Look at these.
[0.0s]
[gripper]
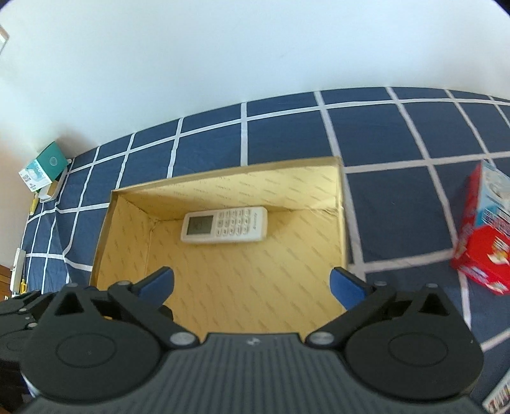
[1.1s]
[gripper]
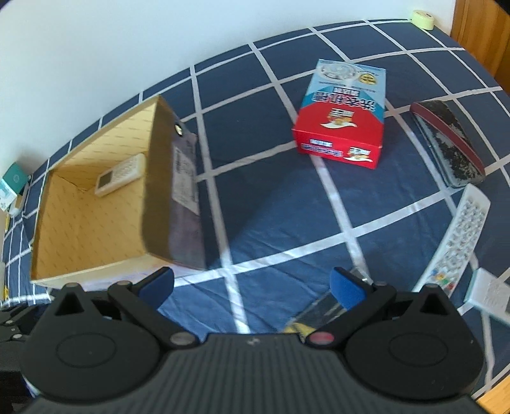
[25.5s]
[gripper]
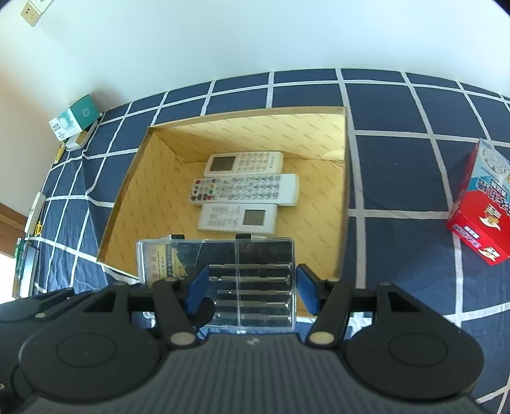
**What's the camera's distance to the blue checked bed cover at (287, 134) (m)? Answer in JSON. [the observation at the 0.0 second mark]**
{"result_m": 0.397}

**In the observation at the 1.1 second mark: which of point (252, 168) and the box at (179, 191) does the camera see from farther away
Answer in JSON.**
{"result": "point (252, 168)"}

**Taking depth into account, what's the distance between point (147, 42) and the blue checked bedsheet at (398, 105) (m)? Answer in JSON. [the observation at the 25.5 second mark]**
{"result_m": 0.584}

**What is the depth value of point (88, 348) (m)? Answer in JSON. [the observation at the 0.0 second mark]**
{"result_m": 0.042}

